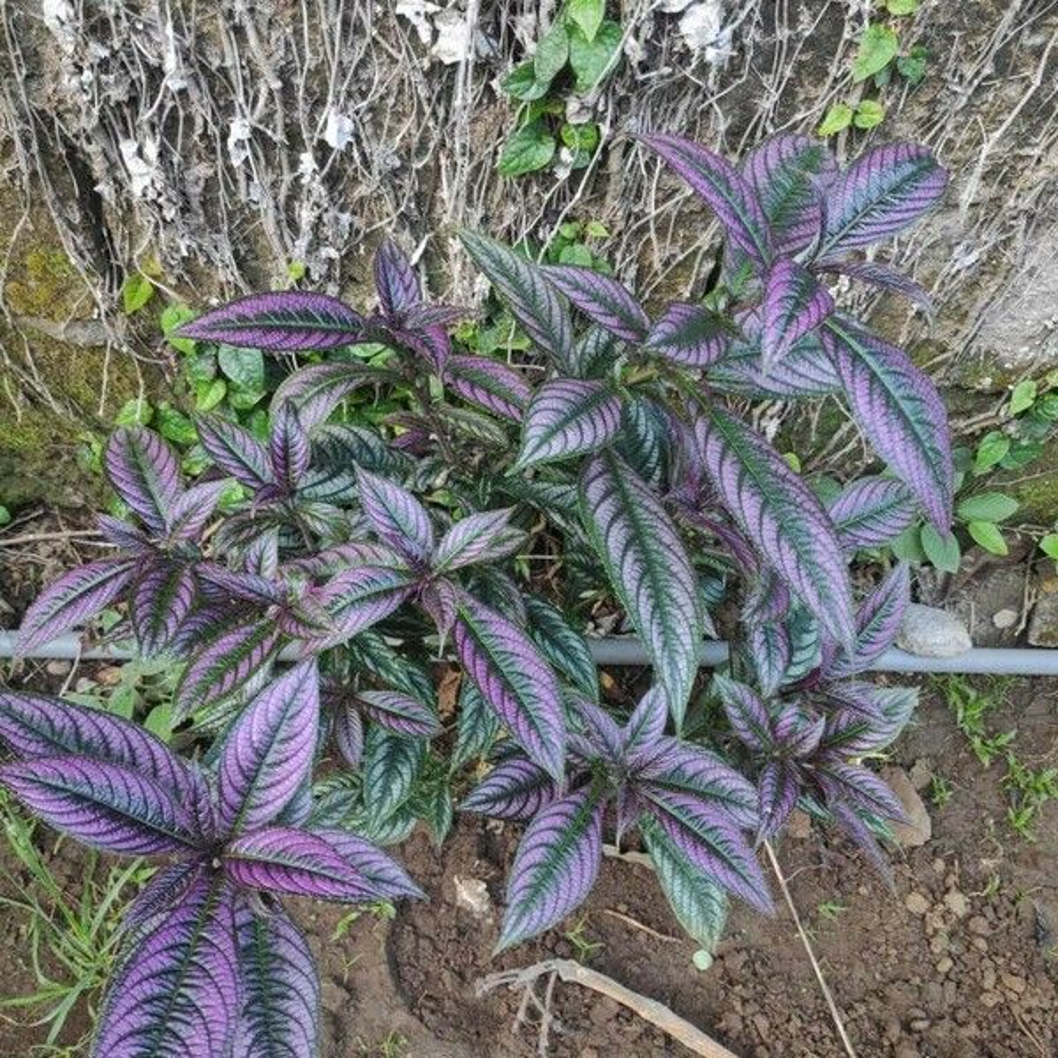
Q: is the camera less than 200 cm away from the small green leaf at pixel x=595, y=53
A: yep
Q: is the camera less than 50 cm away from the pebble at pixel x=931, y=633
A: nope
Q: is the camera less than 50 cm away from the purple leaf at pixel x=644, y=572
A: nope
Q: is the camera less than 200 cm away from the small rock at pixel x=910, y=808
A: yep
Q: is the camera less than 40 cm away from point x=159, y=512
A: nope
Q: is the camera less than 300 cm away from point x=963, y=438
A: yep
